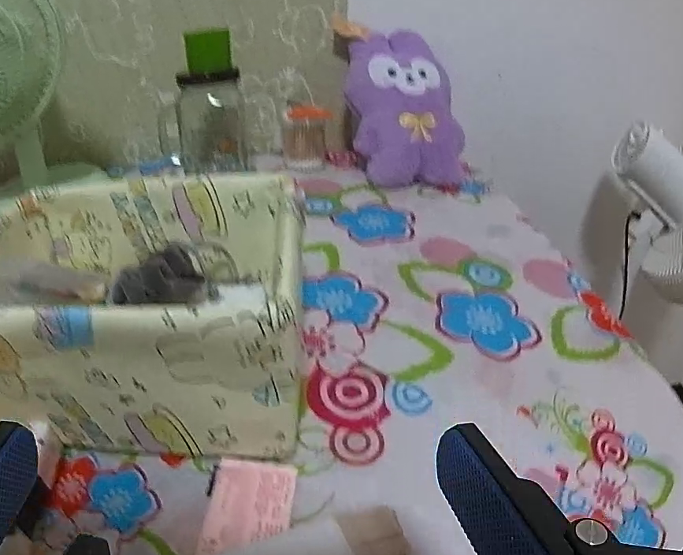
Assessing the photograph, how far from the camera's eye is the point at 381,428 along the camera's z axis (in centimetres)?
25.7

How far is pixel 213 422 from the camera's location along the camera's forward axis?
210 mm

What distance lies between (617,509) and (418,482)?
11.5 centimetres

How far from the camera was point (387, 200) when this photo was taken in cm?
52.1

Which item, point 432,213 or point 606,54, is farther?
point 606,54

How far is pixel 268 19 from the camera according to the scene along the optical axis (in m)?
0.569

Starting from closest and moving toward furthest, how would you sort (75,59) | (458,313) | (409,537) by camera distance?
1. (409,537)
2. (458,313)
3. (75,59)

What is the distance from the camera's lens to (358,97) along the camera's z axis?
55.8 centimetres

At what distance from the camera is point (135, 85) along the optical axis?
1.905ft

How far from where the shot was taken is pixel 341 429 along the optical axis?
0.255 m

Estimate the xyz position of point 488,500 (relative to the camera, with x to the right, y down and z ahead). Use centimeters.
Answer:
(3.2, 4.5, 8.9)

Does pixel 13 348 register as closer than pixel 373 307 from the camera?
Yes

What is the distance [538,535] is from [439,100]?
0.548m

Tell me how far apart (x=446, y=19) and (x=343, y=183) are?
0.969ft

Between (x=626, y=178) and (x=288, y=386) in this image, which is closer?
(x=288, y=386)

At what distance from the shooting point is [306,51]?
1.969ft

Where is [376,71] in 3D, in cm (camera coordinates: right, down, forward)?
(5.0, -24.5, 54.7)

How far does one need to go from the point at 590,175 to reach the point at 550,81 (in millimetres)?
188

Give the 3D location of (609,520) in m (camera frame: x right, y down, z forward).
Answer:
(0.146, 0.120, 0.201)

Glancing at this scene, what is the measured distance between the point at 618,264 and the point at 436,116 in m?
0.581

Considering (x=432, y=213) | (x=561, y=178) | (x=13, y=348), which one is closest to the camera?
(x=13, y=348)

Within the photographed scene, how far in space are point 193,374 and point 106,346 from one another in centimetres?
3.9

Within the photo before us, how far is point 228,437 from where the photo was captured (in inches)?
8.49
